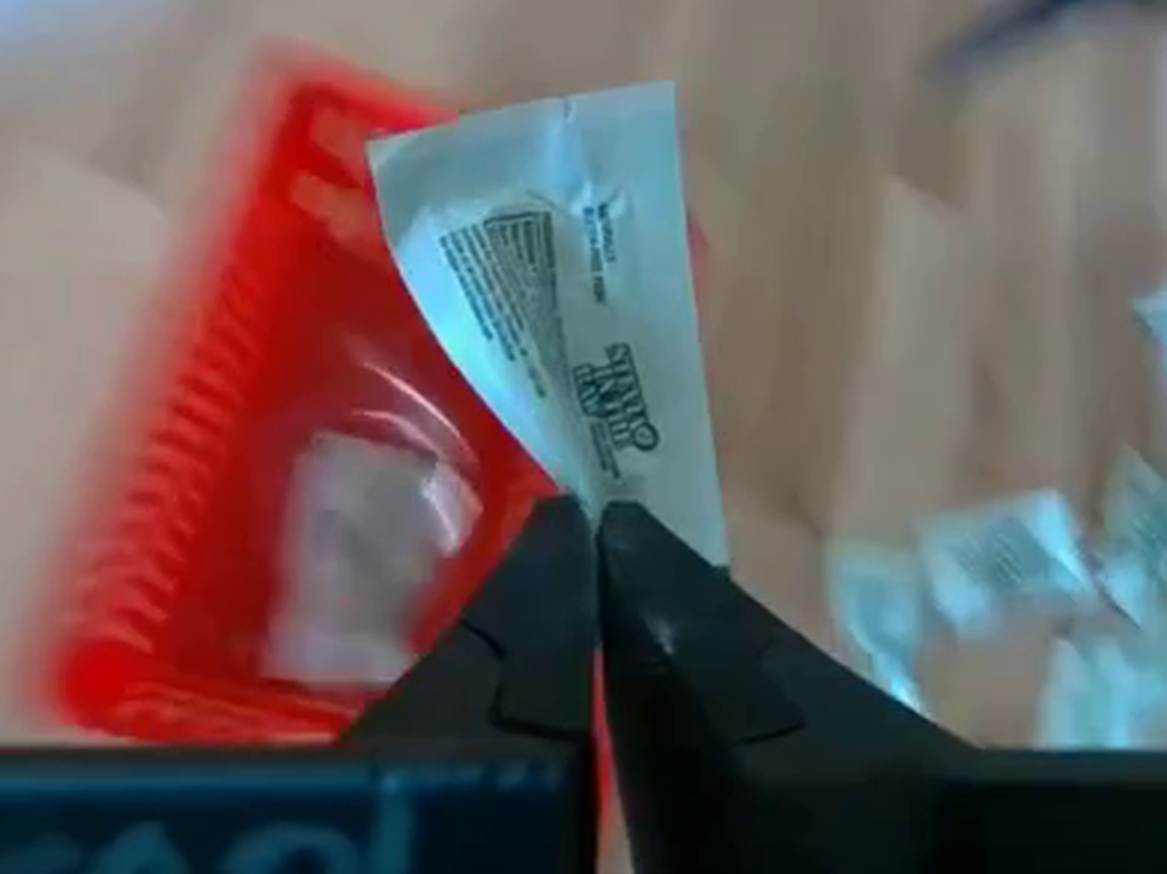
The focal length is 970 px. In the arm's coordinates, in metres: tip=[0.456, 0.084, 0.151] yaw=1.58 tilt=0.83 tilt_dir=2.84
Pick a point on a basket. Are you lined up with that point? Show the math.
Basket: at (225, 439)
Spot straight below the gripper: (374, 702)
Error right in the picture ≈ -0.041 m
Error up in the picture ≈ 0.058 m
Picture right, in the arm's axes = (cos(yaw), sin(yaw)) = (cos(1.58), sin(1.58)) = (-0.009, 1.000)
Picture up, in the arm's axes = (-sin(yaw), cos(yaw)) = (-1.000, -0.009)
Move = error right × picture right + error up × picture up = -0.041 × (-0.009, 1.000) + 0.058 × (-1.000, -0.009) = (-0.058, -0.042) m
New position = tip + move = (0.456, 0.084) + (-0.058, -0.042) = (0.398, 0.042) m
Distance to move = √((-0.058)² + (-0.042)²) = 0.072 m
Lined up (within 0.02 m)? 0.072 ≥ 0.02, so no
